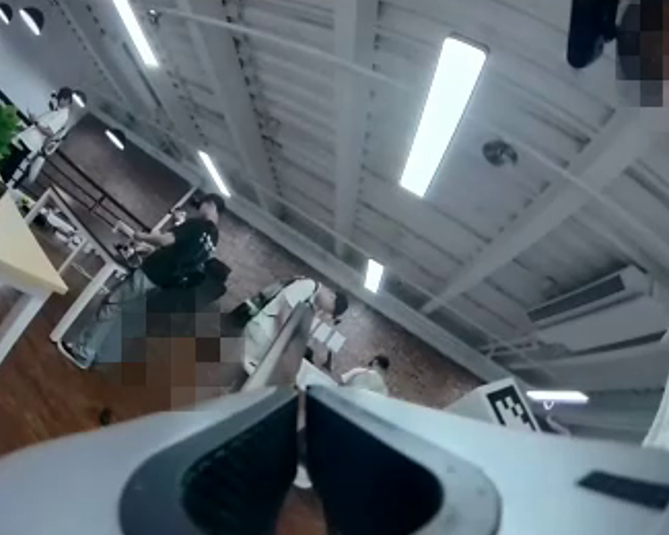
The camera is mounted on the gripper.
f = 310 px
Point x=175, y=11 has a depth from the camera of 1920 millimeters.
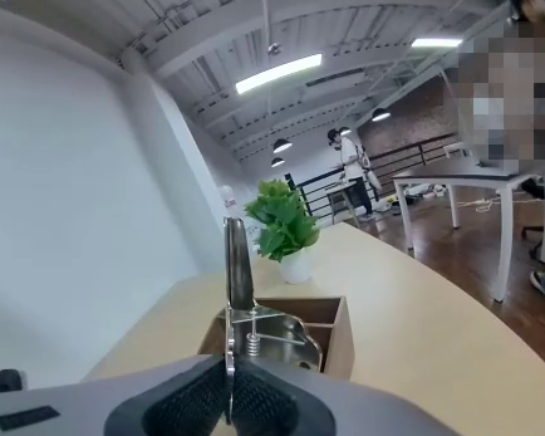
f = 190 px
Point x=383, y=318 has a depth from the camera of 287 millimeters.
